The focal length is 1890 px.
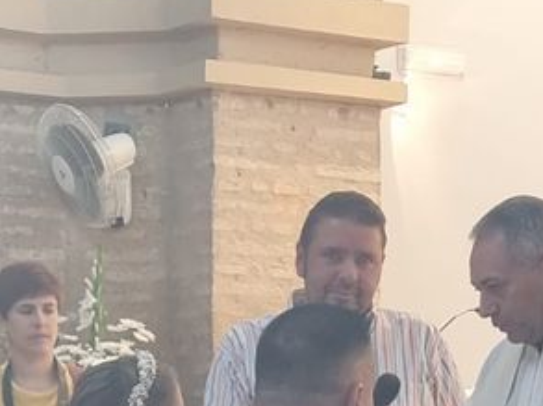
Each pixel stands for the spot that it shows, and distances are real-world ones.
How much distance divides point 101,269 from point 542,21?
127 inches

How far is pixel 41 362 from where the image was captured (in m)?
6.21

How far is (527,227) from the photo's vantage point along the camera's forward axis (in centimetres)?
407

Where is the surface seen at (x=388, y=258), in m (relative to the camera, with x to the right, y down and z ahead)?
(0.55, 0.26, 8.84)

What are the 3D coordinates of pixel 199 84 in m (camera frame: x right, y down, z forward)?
(-0.30, -0.49, 7.76)

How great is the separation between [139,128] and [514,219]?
4.10 metres

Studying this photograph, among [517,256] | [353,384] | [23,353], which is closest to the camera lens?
[353,384]

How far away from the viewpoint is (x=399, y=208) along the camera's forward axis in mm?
8971

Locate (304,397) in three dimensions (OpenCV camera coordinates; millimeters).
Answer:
(51, 299, 2907)

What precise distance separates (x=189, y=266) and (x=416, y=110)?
177 centimetres

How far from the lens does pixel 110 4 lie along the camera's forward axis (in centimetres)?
803

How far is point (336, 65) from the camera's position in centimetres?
818

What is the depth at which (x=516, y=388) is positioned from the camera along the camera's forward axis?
4464 millimetres

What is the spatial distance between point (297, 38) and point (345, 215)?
11.7 ft

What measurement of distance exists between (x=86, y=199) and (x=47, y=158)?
0.24 metres

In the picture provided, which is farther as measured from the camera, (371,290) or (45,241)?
(45,241)

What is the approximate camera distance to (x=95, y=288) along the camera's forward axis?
6.96 m

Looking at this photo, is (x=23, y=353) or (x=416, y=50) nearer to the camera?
(x=23, y=353)

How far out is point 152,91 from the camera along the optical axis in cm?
794

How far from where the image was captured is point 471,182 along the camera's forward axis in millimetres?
9223

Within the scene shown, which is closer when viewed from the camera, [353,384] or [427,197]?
[353,384]

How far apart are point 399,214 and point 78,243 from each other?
177 centimetres

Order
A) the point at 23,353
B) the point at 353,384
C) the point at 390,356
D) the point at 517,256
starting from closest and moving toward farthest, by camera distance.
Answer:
the point at 353,384 → the point at 517,256 → the point at 390,356 → the point at 23,353
